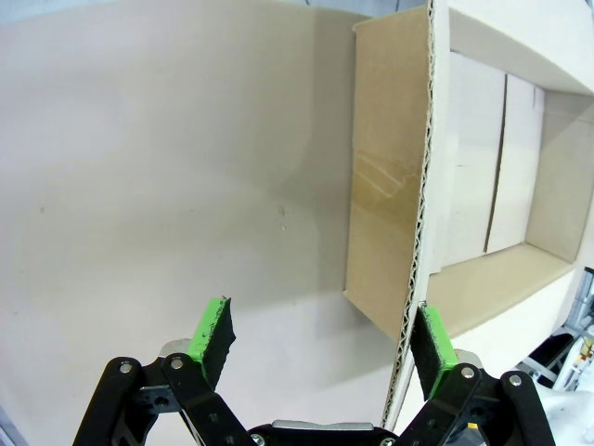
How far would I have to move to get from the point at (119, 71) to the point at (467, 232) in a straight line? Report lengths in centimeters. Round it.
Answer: About 37 centimeters.
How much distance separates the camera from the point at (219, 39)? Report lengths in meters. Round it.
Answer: About 0.22 meters from the camera.
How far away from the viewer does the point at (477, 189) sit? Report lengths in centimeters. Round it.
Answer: The camera is 34 centimeters from the point at (477, 189).
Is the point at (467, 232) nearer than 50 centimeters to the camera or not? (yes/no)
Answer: Yes.
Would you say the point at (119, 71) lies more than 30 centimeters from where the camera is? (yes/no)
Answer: No.
